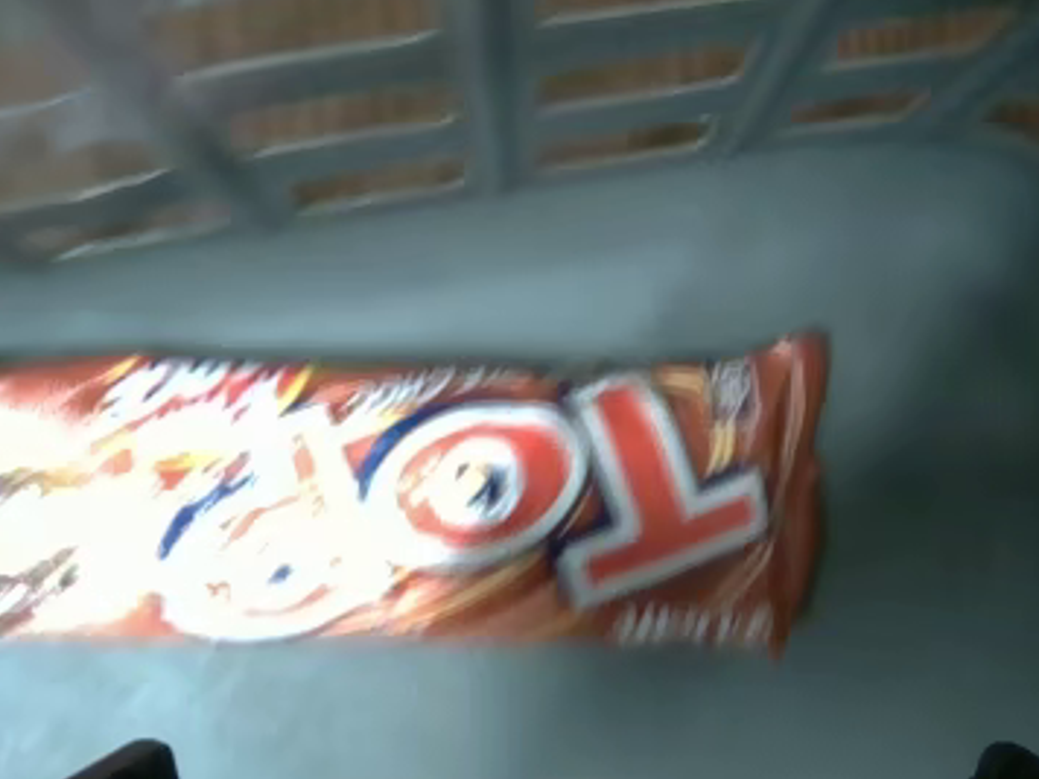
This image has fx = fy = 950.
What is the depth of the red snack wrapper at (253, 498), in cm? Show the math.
Physical size ≈ 4.3 cm
Edge pixels: (253, 361), (254, 638)
Size in the image = √((254 − 253)² + (638 − 361)²) = 277 px
Distance = focal length × physical size ÷ size in the image = 950 × 4.3 ÷ 277 = 14.7 cm
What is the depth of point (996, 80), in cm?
13.2
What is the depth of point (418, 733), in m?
0.16
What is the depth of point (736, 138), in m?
0.14
